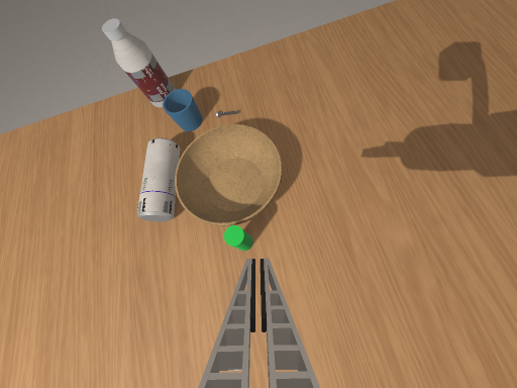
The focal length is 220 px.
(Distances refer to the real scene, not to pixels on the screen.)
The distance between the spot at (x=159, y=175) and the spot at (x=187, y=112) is 121 mm.
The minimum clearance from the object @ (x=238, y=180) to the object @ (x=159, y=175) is 18 mm.
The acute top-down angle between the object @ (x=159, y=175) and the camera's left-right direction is 88 degrees.
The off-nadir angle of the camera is 21 degrees.
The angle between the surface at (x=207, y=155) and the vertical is 37 degrees.
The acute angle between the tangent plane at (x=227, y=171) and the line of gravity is 90 degrees.
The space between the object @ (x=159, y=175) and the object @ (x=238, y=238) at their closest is 107 mm.
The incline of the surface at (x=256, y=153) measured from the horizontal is 47 degrees.
